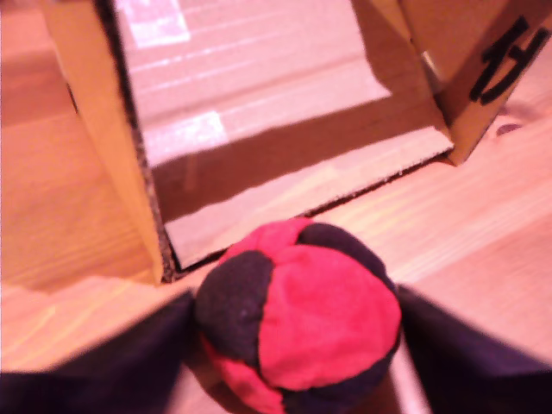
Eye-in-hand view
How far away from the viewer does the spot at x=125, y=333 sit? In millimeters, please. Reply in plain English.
The spot at x=125, y=333 appears at a camera distance of 95mm.

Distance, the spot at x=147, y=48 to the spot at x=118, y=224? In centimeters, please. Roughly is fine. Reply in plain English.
Measured point to point, the spot at x=147, y=48 and the spot at x=118, y=224 are 7cm apart.

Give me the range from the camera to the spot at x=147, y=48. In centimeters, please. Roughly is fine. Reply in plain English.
Measured from the camera, the spot at x=147, y=48 is 14cm away.

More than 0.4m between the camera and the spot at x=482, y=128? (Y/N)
N

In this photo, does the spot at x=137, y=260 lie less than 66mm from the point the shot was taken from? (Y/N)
N

